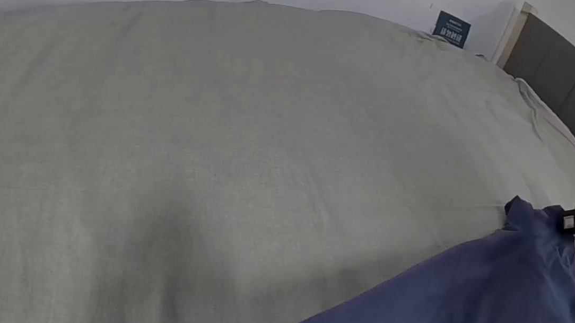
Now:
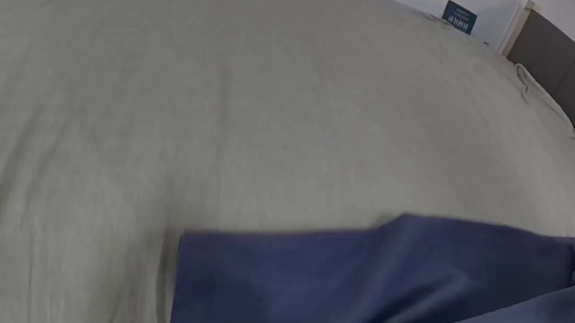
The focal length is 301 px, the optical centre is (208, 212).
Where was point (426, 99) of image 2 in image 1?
[455, 216]
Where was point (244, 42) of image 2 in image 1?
[202, 177]
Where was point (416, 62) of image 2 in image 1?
[433, 135]
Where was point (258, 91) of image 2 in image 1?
[223, 313]
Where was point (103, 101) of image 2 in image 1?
out of view
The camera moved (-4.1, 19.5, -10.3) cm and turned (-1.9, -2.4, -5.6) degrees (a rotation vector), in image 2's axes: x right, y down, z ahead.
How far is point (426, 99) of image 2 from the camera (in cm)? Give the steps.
Match in image 1: (455, 216)
Lens distortion: too large to triangulate
Estimated depth ≈ 35.8 cm
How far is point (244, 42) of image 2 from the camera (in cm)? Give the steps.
Match in image 1: (202, 177)
Lens distortion: too large to triangulate
Estimated depth ≈ 37.2 cm
